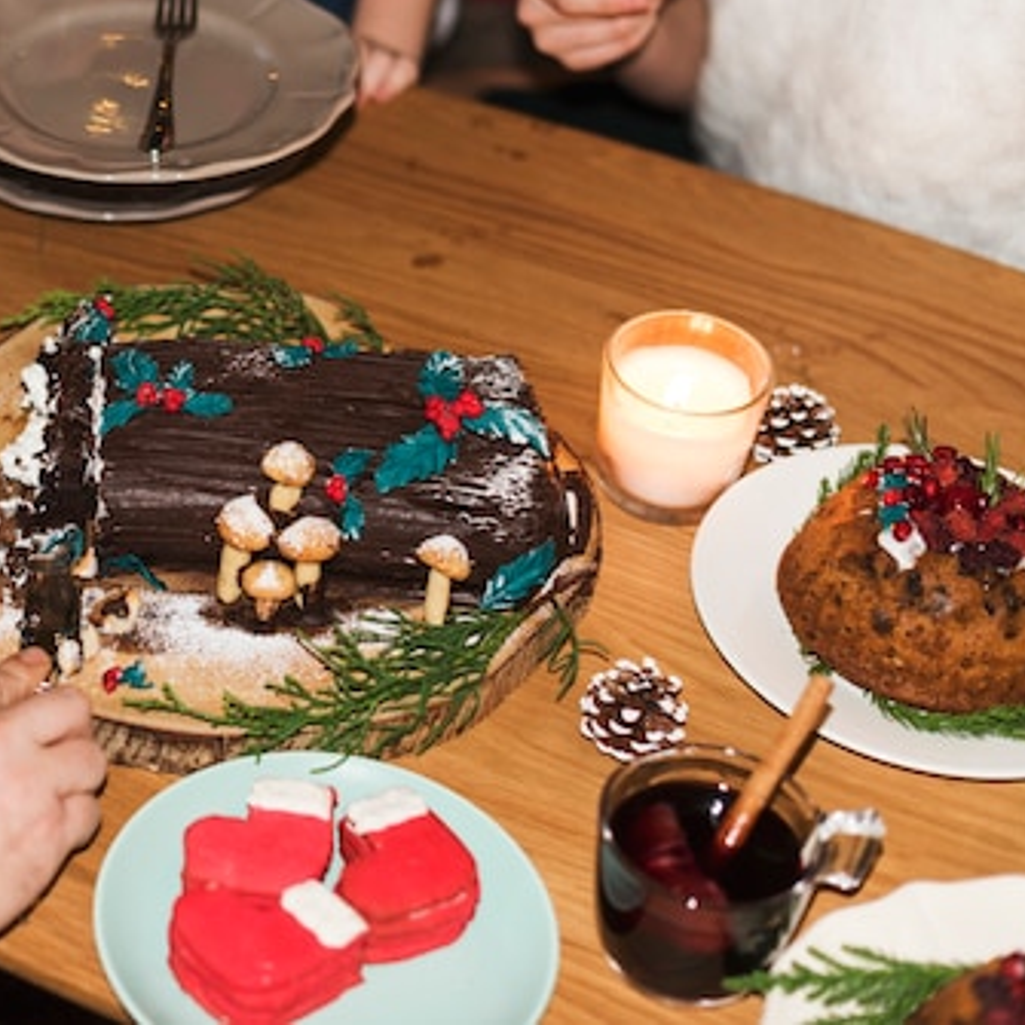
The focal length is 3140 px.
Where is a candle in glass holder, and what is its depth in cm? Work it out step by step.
Pixel: (677, 411)
Endpoints: (647, 515), (708, 316)
Size in pixels = √((708 - 647)² + (515 - 316)²) = 208 px
True size ≈ 9.7 cm
Distance from the camera = focal length · true size / size in pixels = 3140 · 9.7 / 208 = 146.4 cm
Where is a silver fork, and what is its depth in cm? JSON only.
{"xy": [169, 38], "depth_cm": 171.6}
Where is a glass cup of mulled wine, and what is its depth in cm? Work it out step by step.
Pixel: (708, 885)
Endpoints: (598, 907), (882, 821)
Size in pixels = √((882 - 598)² + (907 - 821)²) = 297 px
True size ≈ 11.9 cm
Distance from the camera = focal length · true size / size in pixels = 3140 · 11.9 / 297 = 125.8 cm
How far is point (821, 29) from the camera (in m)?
1.76
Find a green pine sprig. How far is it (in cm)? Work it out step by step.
Pixel: (387, 683)
Endpoints: (136, 708), (579, 641)
Size in pixels = √((579 - 136)² + (708 - 641)²) = 448 px
True size ≈ 19.3 cm
Distance from the camera = focal length · true size / size in pixels = 3140 · 19.3 / 448 = 135.3 cm
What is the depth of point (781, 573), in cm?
140.5
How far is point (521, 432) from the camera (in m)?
1.41
